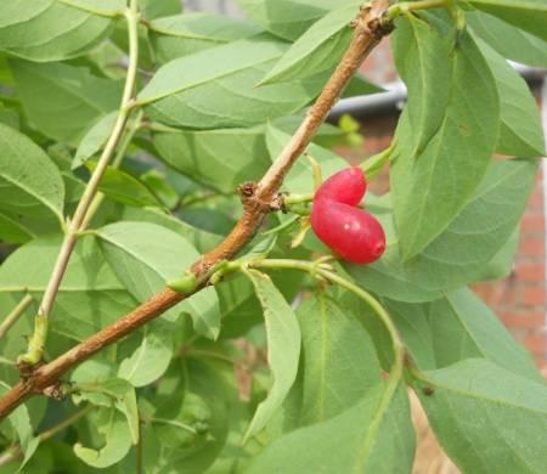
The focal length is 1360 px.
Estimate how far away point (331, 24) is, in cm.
23.0
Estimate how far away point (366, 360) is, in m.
0.23
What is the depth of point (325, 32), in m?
0.23
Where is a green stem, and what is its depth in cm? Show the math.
Location: (345, 285)
Opposite edges: (235, 261), (404, 344)
Size in pixels = √((404 − 235)² + (344 − 261)²) = 188 px
Real size ≈ 3.1 cm
Distance = focal length × real size ÷ size in pixels = 1360 × 3.1 ÷ 188 = 22.4 cm
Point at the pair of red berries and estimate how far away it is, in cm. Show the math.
Location: (347, 219)
Opposite edges: (331, 176), (364, 263)
Size in pixels = √((364 − 331)² + (263 − 176)²) = 93 px
Real size ≈ 1.5 cm
Distance = focal length × real size ÷ size in pixels = 1360 × 1.5 ÷ 93 = 21.9 cm
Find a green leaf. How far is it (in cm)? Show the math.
Location: (445, 154)
Opposite edges: (404, 257), (481, 55)
Size in pixels = √((481 − 404)² + (257 − 55)²) = 216 px
Real size ≈ 3.6 cm
Distance = focal length × real size ÷ size in pixels = 1360 × 3.6 ÷ 216 = 22.7 cm
